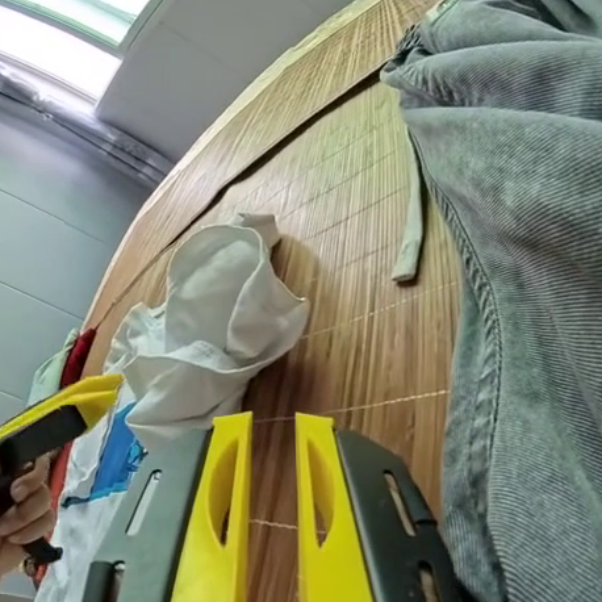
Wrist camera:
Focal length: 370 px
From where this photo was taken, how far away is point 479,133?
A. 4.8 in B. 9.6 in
A.
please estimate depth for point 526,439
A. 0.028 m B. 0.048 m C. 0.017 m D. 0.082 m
D.
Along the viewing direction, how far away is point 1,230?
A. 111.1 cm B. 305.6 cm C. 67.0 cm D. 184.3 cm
D.
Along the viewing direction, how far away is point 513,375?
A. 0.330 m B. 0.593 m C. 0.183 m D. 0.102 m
D.
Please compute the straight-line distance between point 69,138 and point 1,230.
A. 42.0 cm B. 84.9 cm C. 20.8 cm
B.
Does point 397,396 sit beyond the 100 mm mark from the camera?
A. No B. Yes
B.
